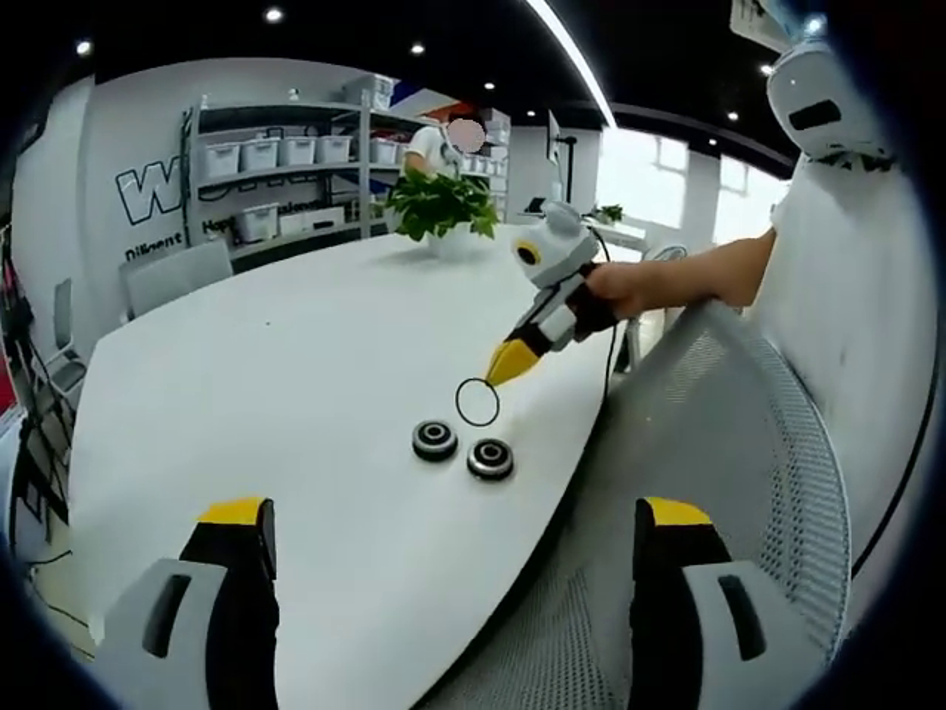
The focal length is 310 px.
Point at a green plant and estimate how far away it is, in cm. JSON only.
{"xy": [432, 206], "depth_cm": 87.8}
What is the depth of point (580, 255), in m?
0.271
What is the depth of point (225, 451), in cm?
26.3
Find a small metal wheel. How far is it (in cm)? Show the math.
Location: (435, 437)
Opposite edges: (413, 441), (457, 441)
Size in pixels = 457 - 413 = 44 px
Physical size ≈ 4.2 cm
Depth = focal length × physical size / size in pixels = 310 × 4.2 / 44 = 29.6 cm
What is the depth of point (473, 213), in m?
0.905
